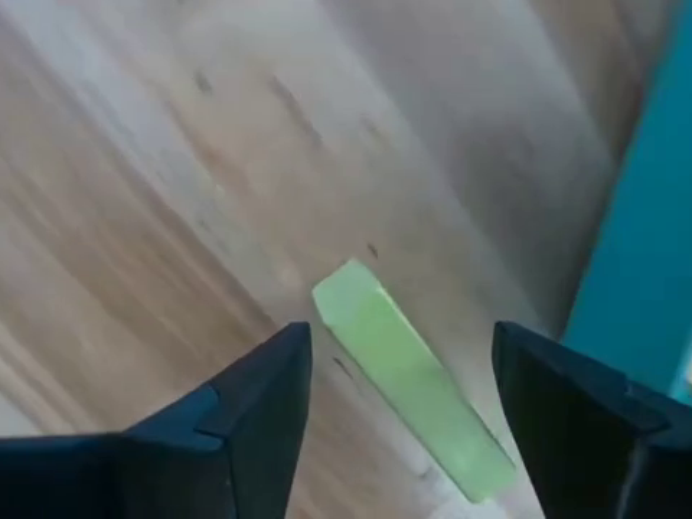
What's the distance from my viewpoint to the pale green bar-shaped block? No need to be exact. Judging by eye, the pale green bar-shaped block is 11 cm from the camera.
